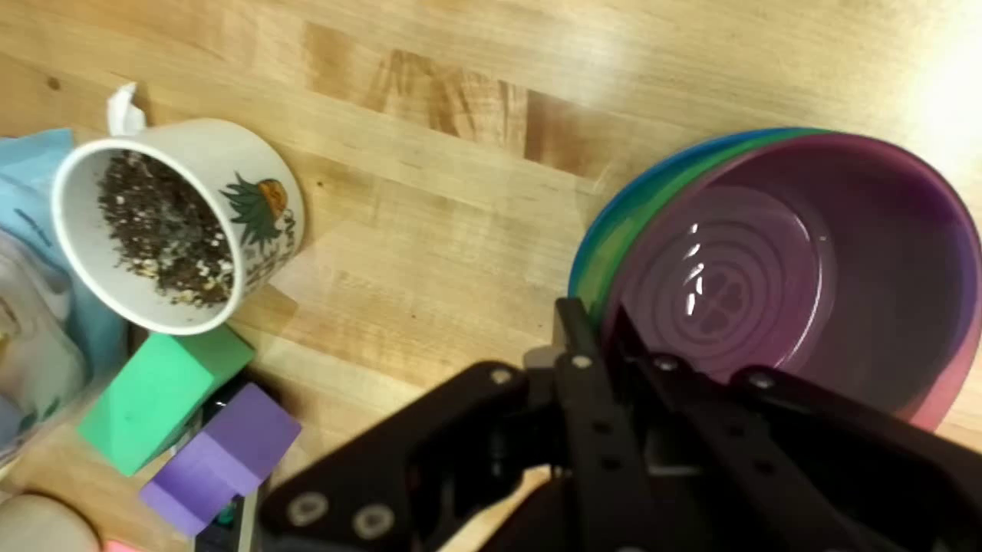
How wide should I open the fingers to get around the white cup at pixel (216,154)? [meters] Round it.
0.09 m
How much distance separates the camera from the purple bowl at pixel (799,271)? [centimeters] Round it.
20 cm
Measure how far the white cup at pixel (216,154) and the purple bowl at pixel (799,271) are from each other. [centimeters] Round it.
22 cm
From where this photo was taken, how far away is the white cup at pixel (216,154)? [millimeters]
213 mm
